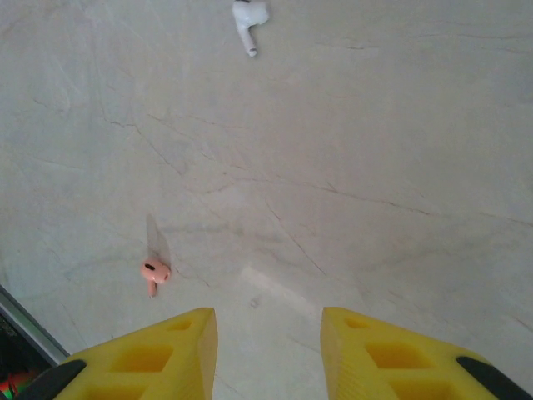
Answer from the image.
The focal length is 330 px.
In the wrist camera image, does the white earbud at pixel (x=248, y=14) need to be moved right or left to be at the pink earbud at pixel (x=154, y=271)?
left
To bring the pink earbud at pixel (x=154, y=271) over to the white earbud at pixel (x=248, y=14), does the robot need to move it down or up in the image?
up
